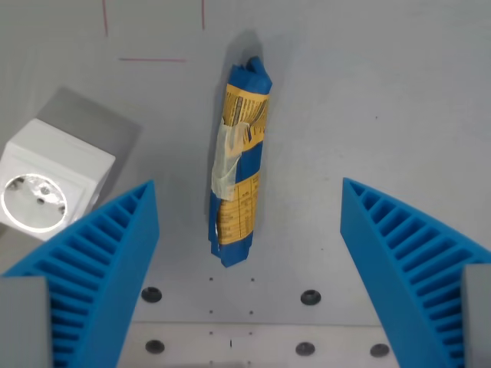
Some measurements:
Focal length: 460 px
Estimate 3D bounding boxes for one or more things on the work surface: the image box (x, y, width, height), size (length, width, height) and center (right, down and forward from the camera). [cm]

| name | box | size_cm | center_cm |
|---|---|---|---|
| blue and yellow packet | [209, 57, 63, 210] | [15.0, 3.4, 3.6] | [-0.6, -1.3, 33.7] |

